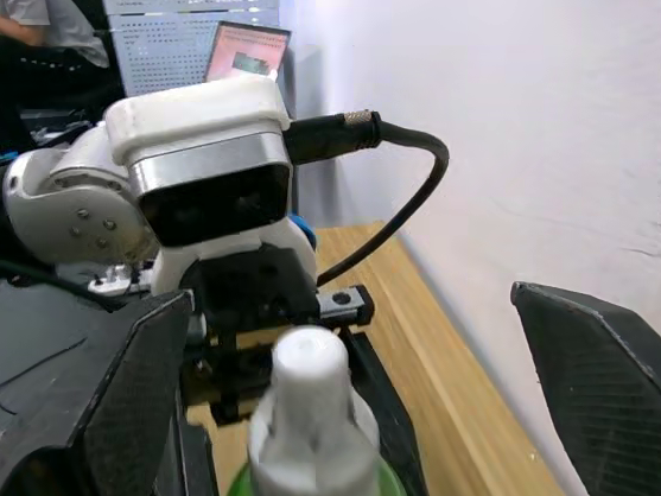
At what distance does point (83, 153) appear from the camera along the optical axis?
20.9cm

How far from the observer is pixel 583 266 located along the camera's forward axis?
0.305 meters

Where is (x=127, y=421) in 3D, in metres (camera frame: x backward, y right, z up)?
(-0.069, -0.031, -0.027)

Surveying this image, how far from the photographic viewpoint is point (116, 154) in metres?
0.112

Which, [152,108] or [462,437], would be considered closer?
[152,108]

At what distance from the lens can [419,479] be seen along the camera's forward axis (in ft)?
0.387

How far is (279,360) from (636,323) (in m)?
0.061

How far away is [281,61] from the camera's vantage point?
1.102 metres

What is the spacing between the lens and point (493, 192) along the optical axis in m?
0.399

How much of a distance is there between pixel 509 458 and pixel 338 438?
13.17 inches

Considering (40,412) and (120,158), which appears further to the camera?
(120,158)

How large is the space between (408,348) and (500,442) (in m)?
0.124

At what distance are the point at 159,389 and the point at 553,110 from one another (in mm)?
315

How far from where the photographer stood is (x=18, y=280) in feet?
0.769

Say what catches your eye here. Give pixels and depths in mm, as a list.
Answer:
- cap [305,438]: 87 mm
- laptop [247,51]: 1148 mm

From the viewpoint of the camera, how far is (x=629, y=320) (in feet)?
0.252

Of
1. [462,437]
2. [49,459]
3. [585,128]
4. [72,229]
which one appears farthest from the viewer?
[462,437]

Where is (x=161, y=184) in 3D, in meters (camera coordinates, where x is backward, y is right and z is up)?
(-0.109, -0.040, 0.015)
